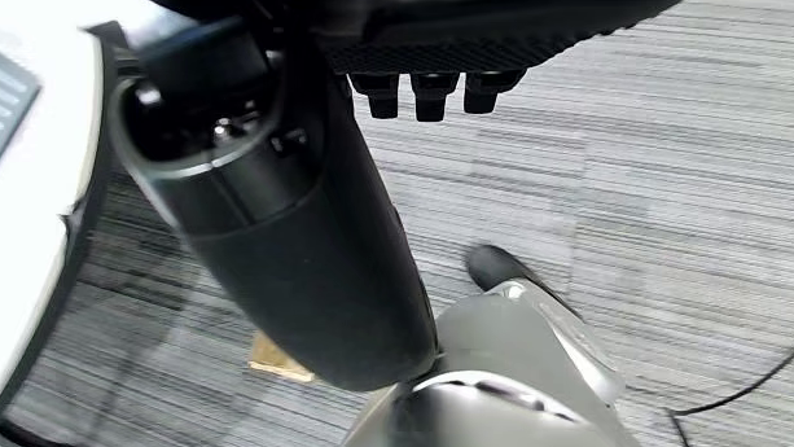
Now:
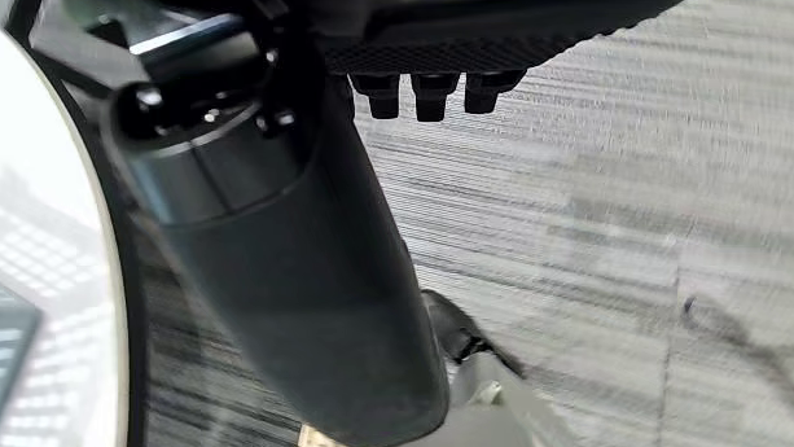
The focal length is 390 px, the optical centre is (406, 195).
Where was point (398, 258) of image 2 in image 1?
on the gripper
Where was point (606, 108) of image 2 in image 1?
hidden
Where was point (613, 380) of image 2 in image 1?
[525, 258]
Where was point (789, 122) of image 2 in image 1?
[675, 46]
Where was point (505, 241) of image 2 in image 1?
[439, 152]
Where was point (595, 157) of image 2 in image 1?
hidden
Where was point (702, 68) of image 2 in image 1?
hidden
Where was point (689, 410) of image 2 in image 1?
[590, 280]
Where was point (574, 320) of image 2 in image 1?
[494, 211]
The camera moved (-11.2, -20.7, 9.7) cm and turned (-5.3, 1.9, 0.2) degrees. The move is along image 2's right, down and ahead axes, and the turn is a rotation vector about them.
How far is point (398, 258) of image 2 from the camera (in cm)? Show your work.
Same point in image 1: it moves with the camera, so can't triangulate
Depth by eye ~ 7.5 cm
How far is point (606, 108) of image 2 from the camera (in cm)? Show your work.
Same point in image 1: hidden, so can't triangulate
Depth by eye ~ 59.1 cm
